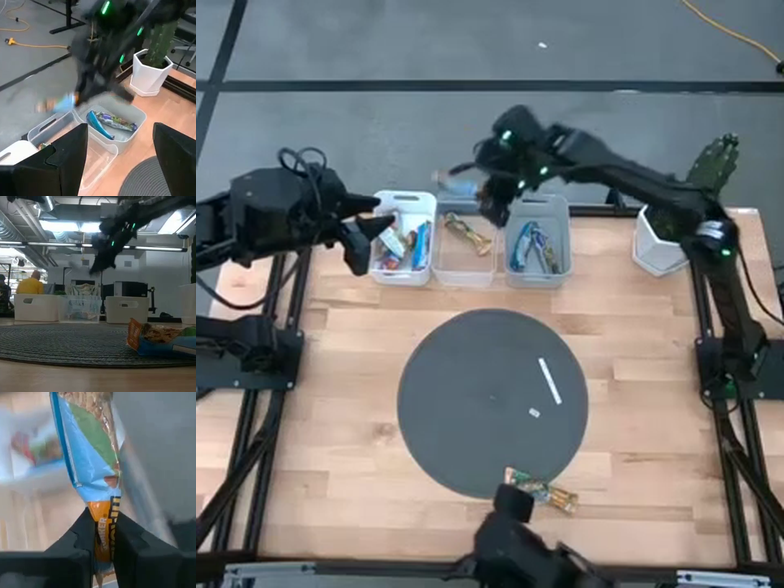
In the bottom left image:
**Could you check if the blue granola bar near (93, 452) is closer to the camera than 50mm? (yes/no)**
No

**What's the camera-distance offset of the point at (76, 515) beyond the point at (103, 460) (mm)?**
201mm

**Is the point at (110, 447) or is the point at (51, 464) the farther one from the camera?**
The point at (51, 464)

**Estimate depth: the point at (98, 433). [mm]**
94mm

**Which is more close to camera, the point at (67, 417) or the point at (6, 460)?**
The point at (67, 417)

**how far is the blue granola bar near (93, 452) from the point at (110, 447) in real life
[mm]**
10mm

